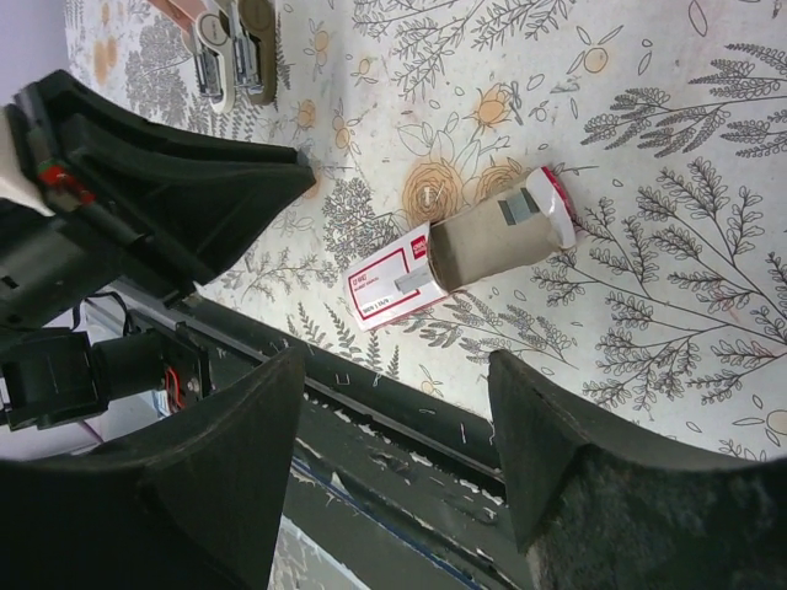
In this picture, the box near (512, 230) is left of the gripper or right?
(A) right
(B) left
A

Tool tip moves 6 cm along its heading. Still short of the box afterwards?
(A) No
(B) Yes
B

